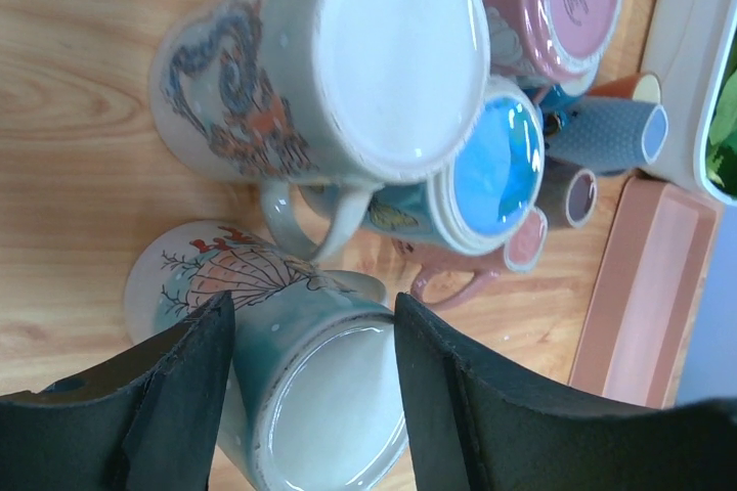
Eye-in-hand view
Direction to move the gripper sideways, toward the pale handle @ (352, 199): right.
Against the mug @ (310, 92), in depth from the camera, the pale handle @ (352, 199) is farther.
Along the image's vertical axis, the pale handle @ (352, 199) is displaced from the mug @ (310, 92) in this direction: down.
